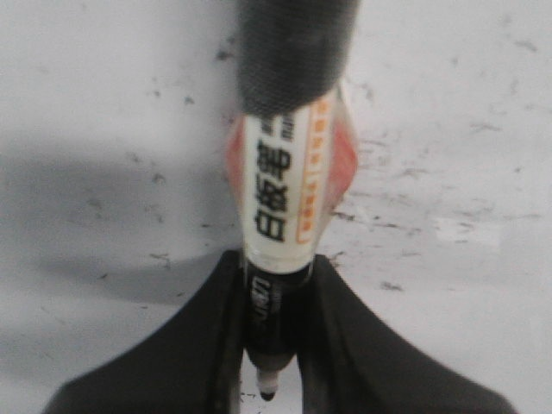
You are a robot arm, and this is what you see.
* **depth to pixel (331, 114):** 8 cm
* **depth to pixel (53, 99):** 10 cm
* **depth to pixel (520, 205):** 11 cm
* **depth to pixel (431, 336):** 14 cm
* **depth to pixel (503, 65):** 9 cm
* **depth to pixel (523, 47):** 8 cm
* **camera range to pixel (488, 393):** 6 cm
